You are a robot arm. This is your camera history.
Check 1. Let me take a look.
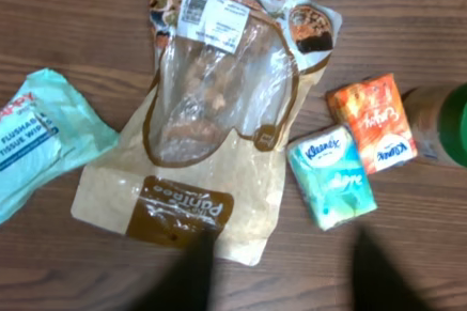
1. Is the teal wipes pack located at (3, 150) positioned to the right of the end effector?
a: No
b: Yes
a
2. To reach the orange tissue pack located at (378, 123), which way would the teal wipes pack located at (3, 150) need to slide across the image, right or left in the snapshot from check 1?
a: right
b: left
a
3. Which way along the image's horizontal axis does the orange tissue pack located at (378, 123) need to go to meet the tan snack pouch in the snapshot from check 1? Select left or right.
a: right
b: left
b
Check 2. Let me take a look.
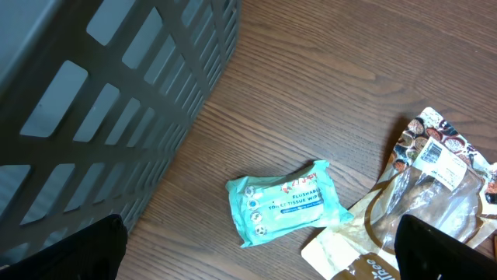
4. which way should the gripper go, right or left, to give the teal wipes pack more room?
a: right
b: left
b
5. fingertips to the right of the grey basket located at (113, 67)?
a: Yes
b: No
a
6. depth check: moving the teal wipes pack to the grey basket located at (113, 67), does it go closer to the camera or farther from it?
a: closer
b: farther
a
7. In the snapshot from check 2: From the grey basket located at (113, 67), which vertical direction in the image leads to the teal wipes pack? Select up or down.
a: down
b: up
a
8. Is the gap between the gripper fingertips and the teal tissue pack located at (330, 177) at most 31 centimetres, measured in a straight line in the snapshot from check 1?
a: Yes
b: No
a
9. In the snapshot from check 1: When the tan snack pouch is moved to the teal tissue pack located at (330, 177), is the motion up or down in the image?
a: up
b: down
b
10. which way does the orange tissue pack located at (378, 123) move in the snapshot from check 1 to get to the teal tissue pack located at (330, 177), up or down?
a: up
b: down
b
